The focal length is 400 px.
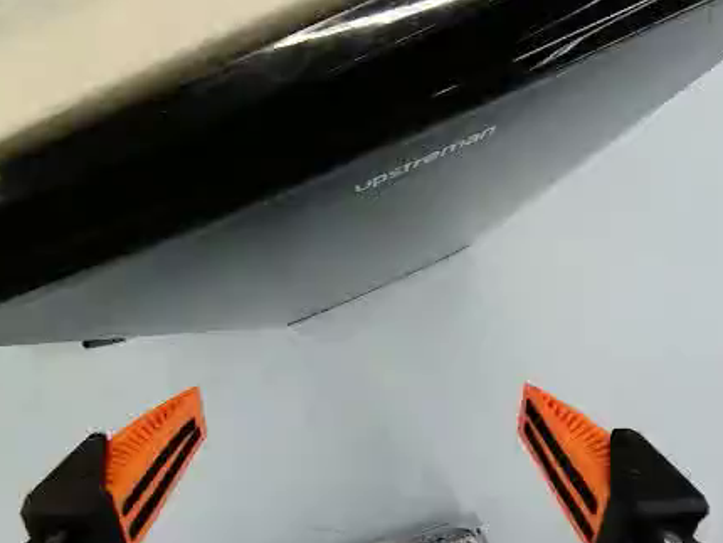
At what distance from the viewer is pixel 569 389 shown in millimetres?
865

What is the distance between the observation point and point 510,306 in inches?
35.20

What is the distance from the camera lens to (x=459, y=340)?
88.5cm

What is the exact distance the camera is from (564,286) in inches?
35.42

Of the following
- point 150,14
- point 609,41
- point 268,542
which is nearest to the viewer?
point 150,14

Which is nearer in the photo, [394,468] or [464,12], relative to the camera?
[464,12]

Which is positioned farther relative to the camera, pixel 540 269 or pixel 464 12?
pixel 540 269

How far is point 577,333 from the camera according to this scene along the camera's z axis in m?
0.88

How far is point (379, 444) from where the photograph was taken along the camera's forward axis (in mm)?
852

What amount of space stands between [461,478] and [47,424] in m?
0.94

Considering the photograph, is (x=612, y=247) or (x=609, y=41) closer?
(x=609, y=41)

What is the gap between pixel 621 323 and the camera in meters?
0.89

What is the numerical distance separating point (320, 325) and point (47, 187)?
0.77 m

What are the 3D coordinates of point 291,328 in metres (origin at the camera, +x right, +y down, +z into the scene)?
(-0.157, 0.131, 0.895)

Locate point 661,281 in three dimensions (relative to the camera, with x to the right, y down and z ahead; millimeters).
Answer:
(676, 25, 902)

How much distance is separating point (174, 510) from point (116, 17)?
98.8 cm

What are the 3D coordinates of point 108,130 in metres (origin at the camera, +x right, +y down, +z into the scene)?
(-0.084, -0.046, 0.136)

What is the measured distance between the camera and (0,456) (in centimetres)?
85.8

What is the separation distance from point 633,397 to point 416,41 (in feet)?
3.25

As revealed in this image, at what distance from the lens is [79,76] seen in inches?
5.23

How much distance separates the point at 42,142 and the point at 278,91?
0.08 meters

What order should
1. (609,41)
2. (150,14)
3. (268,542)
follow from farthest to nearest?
(268,542) > (609,41) > (150,14)

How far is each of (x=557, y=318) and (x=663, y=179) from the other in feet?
1.32
